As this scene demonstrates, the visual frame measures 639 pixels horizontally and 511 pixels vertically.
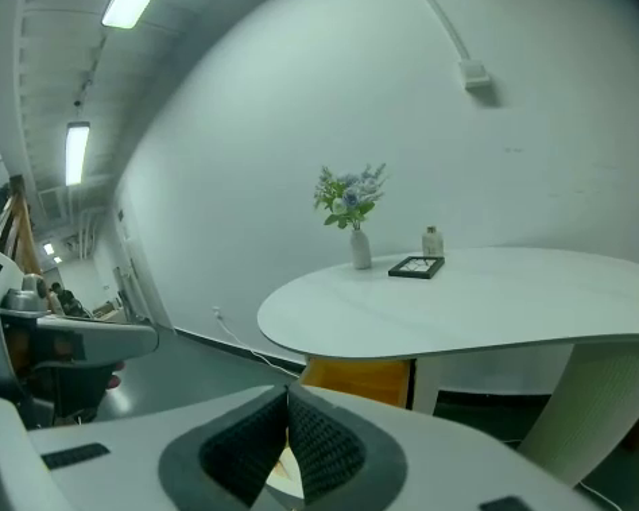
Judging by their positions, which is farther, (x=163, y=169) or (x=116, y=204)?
(x=116, y=204)

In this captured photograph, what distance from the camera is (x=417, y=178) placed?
0.70 metres

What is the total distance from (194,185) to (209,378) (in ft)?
4.71

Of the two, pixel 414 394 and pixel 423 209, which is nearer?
pixel 414 394

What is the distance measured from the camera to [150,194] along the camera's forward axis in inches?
61.67

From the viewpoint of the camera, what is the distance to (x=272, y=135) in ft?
2.92

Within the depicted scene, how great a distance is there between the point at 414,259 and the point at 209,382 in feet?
5.08

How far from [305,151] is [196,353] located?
1.94 metres

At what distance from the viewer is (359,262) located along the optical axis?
663 millimetres

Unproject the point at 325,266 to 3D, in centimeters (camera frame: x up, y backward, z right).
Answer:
(-4.9, -93.8, 2.8)

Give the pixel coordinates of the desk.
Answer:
(491, 302)

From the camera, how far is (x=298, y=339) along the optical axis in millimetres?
329

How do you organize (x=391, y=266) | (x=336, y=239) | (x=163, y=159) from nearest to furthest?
(x=391, y=266)
(x=336, y=239)
(x=163, y=159)

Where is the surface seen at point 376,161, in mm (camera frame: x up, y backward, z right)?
(350, -742, 215)

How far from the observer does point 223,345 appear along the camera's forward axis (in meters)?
1.57

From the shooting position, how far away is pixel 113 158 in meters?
1.90

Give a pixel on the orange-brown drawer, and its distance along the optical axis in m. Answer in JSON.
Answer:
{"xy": [359, 380], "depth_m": 0.446}

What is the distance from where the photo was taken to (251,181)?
1006 mm

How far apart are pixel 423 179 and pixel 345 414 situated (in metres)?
0.79
